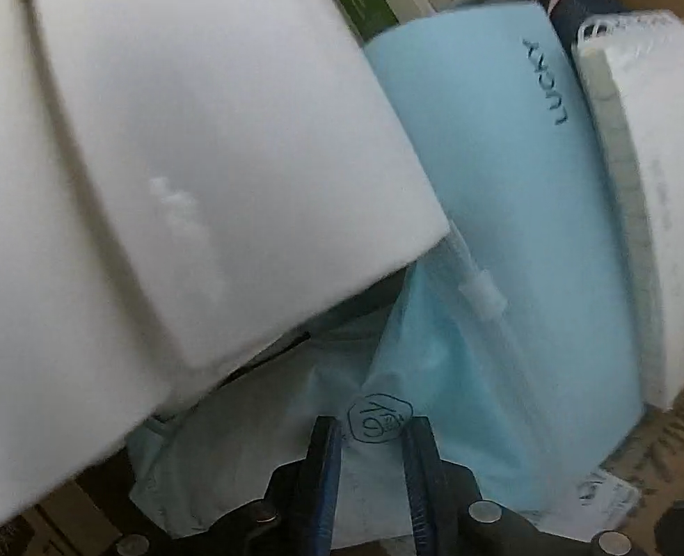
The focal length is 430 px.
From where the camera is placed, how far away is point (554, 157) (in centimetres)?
10.3

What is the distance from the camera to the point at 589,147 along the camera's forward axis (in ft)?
0.346

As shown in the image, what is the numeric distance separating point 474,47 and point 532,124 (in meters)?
0.025

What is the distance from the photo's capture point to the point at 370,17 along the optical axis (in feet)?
0.411

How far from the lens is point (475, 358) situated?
108 mm

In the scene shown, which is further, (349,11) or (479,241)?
(349,11)

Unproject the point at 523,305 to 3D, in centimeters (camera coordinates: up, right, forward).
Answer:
(-0.7, 4.8, 10.5)

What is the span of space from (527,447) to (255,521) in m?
0.084

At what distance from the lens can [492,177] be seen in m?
0.100

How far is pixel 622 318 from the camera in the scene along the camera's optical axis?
116 millimetres

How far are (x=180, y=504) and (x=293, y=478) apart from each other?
7.6 centimetres

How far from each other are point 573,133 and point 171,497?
7.02 inches

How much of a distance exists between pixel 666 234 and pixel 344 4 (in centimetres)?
13.1

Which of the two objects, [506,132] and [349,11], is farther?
[349,11]

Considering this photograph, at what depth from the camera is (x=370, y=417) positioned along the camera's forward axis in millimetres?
114

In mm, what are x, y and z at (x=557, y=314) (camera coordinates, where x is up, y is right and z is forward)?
(-9, 60, 108)

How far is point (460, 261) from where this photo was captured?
0.104 m

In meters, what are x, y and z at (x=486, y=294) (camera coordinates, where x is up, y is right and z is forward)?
(-0.004, 0.036, 0.103)

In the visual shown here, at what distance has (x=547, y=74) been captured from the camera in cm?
9.9

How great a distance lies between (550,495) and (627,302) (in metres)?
0.070
